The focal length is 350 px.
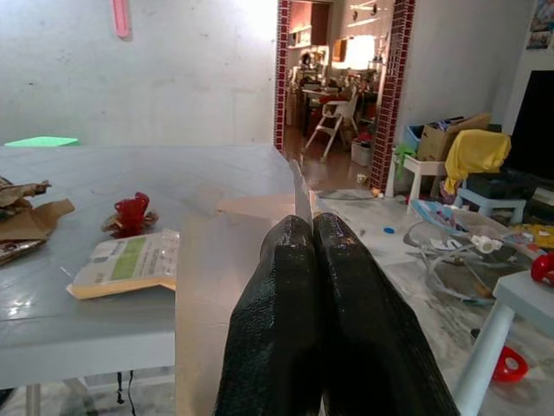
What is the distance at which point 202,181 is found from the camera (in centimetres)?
71.1

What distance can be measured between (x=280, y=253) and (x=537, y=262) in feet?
3.40

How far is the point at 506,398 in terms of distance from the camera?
3.460 feet

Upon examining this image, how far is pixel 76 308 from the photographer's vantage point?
1.058 ft

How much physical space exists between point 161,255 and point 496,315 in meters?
0.87

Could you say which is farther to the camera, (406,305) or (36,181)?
(36,181)

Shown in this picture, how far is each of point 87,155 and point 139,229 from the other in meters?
0.55

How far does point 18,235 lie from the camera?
1.410ft

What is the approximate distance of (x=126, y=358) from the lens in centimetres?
29.5

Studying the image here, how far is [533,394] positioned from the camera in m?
1.07

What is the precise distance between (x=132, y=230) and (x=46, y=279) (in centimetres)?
11.5

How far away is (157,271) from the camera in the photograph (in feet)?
1.15

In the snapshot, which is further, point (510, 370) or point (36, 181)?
point (510, 370)

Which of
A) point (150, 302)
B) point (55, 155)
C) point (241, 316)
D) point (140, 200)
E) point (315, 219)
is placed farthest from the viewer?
point (55, 155)

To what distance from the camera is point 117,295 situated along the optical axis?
0.34m

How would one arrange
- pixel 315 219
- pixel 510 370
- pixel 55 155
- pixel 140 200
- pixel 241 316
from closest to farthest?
1. pixel 241 316
2. pixel 315 219
3. pixel 140 200
4. pixel 55 155
5. pixel 510 370

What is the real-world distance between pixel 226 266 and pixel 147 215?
39.3 cm

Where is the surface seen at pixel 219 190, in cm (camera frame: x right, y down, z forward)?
(-10.4, -2.7, 64.9)

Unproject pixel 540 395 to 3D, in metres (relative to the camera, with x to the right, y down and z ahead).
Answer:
(0.802, 0.577, 1.071)

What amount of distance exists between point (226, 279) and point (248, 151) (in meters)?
0.86

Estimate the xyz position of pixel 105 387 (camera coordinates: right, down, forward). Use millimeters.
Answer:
(-503, 538, 1034)

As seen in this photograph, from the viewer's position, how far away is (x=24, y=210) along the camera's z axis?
1.589 feet

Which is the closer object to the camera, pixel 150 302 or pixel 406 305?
pixel 406 305
